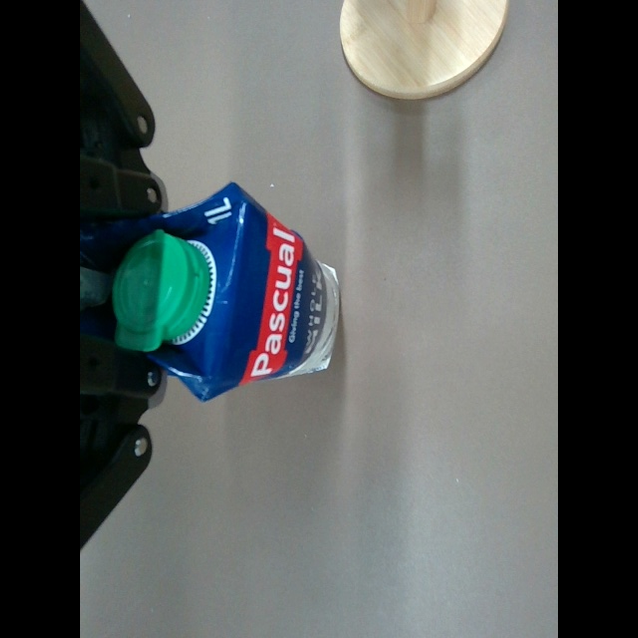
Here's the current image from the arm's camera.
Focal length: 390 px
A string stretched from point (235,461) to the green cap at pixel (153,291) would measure 252 mm.
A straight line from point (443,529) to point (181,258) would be 283 mm long.
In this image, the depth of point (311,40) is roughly 322 mm.
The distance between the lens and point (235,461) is 327 mm.
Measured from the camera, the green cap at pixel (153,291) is 111 mm away.
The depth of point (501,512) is 279 mm.
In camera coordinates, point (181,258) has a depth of 110 mm.
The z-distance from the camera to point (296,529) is 313 mm.
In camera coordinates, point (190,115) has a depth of 346 mm.
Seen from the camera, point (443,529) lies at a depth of 288 mm.
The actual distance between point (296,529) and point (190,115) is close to 371 mm.
